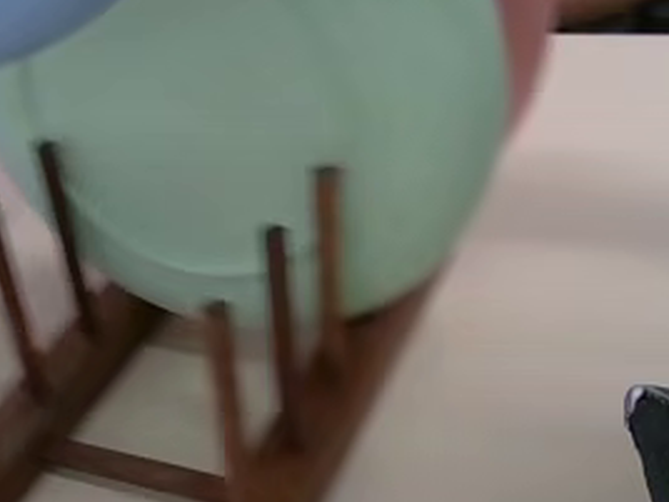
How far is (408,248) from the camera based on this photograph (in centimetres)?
32.5

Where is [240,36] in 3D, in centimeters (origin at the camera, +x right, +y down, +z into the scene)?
(-2.8, -6.2, 29.5)

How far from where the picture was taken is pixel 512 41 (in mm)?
350

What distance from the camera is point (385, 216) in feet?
1.035

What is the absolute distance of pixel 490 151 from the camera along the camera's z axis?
1.017ft

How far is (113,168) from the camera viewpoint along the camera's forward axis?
0.337 metres

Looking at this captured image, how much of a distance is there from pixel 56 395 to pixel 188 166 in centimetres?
8.9

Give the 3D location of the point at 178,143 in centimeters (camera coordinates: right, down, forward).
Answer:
(-5.1, -3.4, 32.2)

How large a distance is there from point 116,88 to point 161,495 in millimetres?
131

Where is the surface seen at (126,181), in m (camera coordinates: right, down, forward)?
(-0.072, -0.024, 0.338)

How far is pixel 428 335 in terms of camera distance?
36.4 cm

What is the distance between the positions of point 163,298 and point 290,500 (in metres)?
0.112

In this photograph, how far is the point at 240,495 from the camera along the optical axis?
27.4 cm

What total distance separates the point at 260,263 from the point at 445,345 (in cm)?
7.4

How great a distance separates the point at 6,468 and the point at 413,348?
14.9cm

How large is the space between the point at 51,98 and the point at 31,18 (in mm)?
137

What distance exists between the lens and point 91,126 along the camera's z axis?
0.330m

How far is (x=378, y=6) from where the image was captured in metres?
0.281
